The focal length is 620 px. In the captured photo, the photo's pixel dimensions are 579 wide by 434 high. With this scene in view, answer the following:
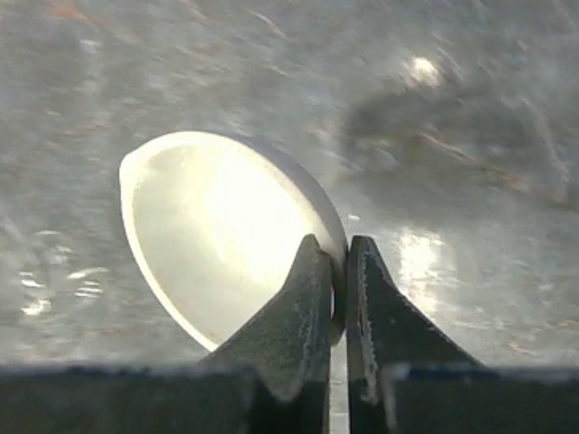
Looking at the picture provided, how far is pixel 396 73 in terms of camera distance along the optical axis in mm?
193

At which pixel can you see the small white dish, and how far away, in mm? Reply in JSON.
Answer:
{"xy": [220, 228], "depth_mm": 163}

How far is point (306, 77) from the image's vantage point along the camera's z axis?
0.210 m

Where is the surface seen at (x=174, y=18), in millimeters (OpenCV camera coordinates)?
(-43, -75, 233)

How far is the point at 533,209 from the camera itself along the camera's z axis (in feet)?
0.595

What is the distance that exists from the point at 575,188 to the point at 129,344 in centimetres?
20.1

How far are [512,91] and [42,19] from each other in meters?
0.200

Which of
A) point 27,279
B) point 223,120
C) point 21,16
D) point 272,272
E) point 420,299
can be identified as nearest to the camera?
point 272,272

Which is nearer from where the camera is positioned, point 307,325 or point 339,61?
point 307,325

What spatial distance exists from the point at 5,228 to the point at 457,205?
224mm

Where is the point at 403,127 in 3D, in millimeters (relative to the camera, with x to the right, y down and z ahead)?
(37, -29, 197)

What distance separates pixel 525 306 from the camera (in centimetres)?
19.0

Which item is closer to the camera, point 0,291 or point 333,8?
point 333,8

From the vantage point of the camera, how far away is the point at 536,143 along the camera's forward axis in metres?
0.176

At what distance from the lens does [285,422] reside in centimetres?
4.7

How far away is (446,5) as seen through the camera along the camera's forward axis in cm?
18.0

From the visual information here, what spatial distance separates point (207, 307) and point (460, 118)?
3.66 inches

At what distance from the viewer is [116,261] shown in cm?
28.0
